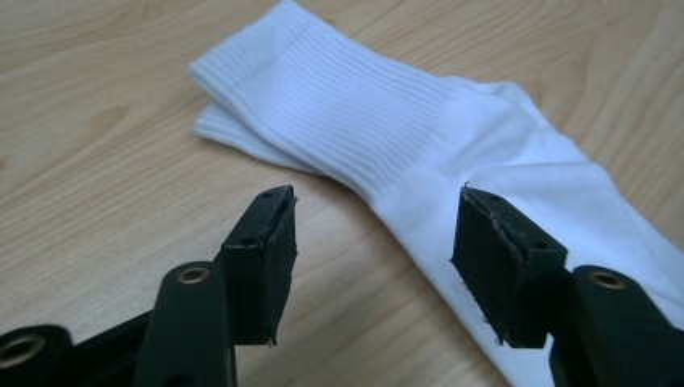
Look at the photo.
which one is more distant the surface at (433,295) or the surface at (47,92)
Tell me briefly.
The surface at (47,92), it's more distant.

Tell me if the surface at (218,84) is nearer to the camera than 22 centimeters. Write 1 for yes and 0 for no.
1

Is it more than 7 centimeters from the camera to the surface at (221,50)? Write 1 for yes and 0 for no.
1

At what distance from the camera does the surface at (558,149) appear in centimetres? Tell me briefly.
Approximately 15.2 centimeters.

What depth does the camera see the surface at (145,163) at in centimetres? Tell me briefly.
It's roughly 14.5 centimeters from the lens.

